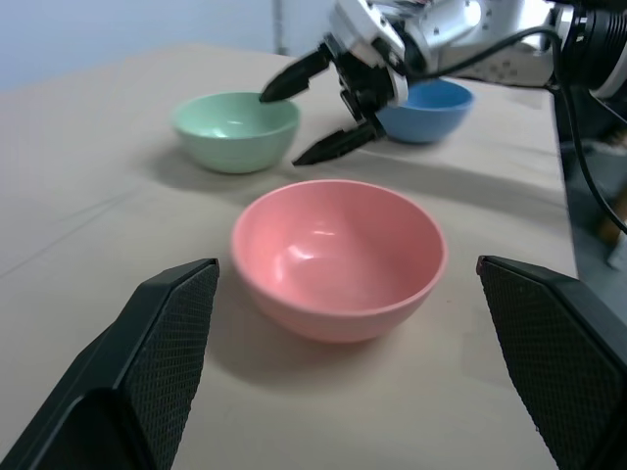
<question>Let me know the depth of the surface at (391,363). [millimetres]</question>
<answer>around 226 millimetres</answer>
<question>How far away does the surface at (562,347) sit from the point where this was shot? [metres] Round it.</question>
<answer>around 0.07 metres</answer>
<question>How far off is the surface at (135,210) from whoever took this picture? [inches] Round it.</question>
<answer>around 14 inches</answer>
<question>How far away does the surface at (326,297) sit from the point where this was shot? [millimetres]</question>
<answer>around 262 millimetres</answer>
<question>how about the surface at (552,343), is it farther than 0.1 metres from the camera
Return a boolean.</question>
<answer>false</answer>
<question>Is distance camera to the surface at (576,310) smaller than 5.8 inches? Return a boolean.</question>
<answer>true</answer>
